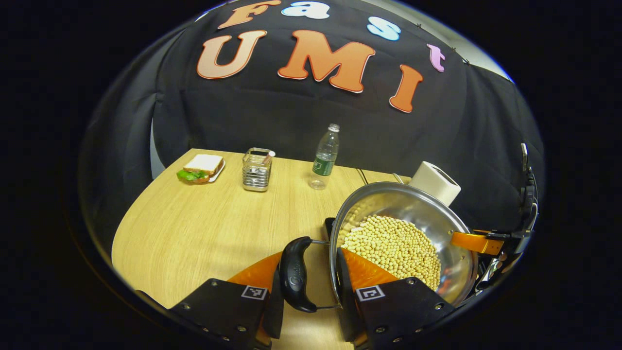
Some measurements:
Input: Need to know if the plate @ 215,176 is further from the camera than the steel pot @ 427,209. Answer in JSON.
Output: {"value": true}
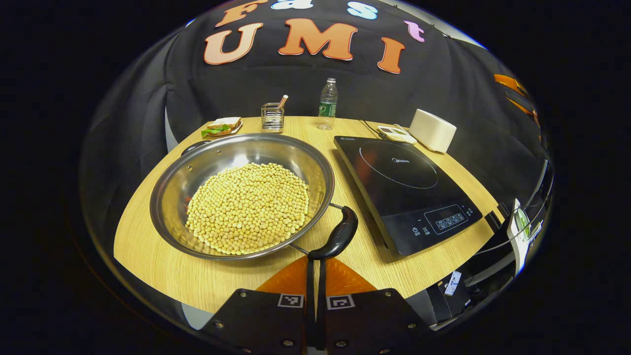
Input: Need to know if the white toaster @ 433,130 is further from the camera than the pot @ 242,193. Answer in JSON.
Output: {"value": true}
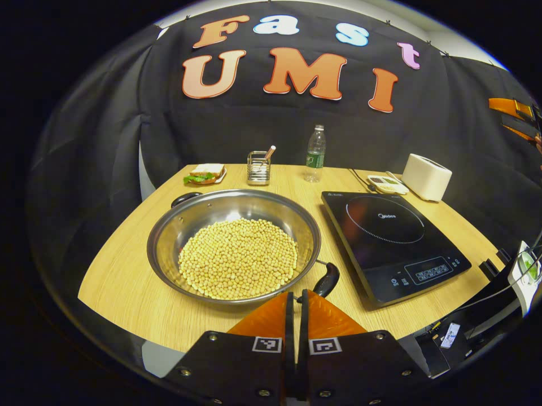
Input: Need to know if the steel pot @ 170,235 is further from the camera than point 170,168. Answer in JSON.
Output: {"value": false}
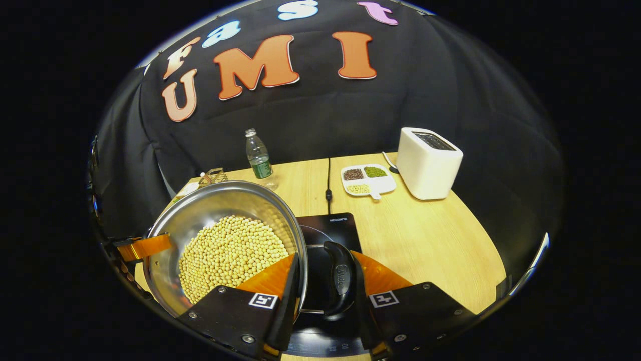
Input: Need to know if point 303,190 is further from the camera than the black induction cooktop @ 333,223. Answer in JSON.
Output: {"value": true}
